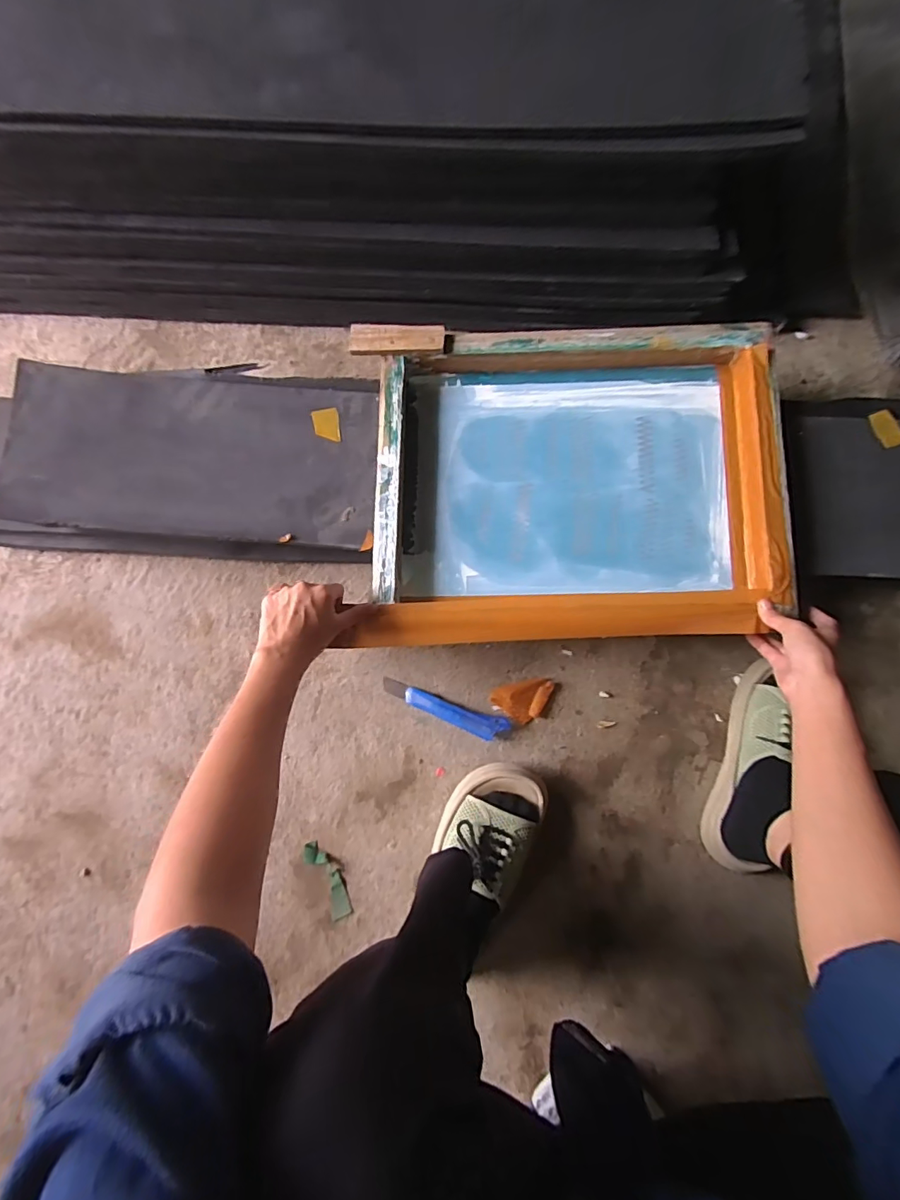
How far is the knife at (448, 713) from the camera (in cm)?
59.6
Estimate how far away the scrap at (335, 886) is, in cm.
56.6
